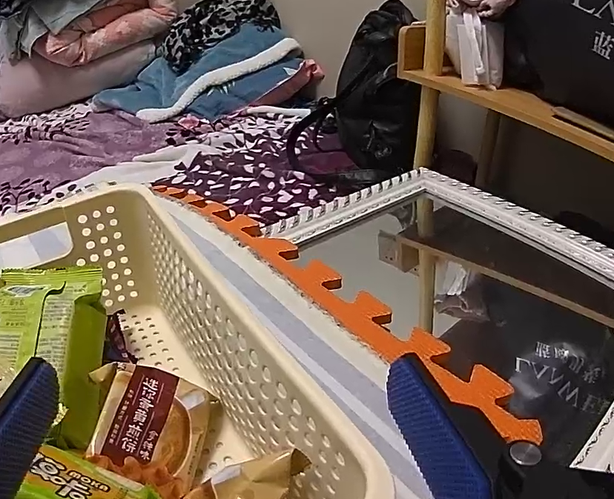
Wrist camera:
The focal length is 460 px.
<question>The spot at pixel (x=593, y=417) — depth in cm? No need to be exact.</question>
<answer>26 centimetres</answer>
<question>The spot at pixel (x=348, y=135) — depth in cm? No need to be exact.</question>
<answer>83 centimetres</answer>
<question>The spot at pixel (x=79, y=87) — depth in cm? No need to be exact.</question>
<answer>119 centimetres</answer>
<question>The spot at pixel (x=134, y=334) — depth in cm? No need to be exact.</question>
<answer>32 centimetres</answer>
